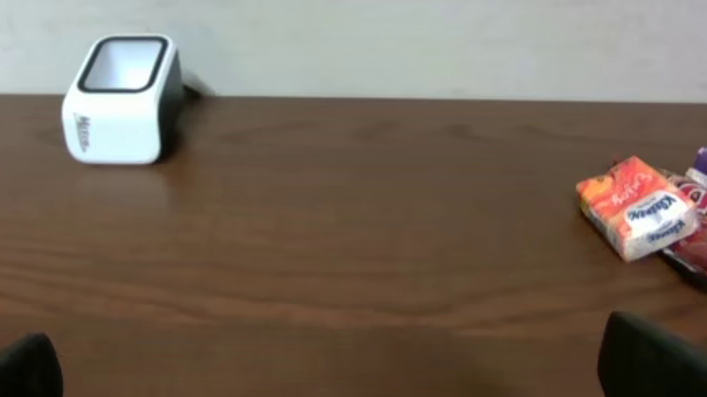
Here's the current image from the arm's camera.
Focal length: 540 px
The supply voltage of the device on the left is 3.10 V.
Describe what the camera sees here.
A brown wooden table stands against a pale wall, with a boxy device near the wall on the left. On the right, a small wrapped packet rests against some other packaged items that run out of view. Two dark gripper tips show at the bottom corners, and the middle of the table is empty.
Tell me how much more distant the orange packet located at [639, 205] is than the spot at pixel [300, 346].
2.5 inches
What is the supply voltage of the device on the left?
3.10 V
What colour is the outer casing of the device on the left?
Mostly white
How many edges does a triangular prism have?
A triangular prism has nine edges.
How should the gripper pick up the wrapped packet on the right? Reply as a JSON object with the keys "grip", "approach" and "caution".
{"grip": "gentle pinch across two opposite sides", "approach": "from above, on the side clear of the other items", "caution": "lift slowly so the items beside it are not dragged along"}
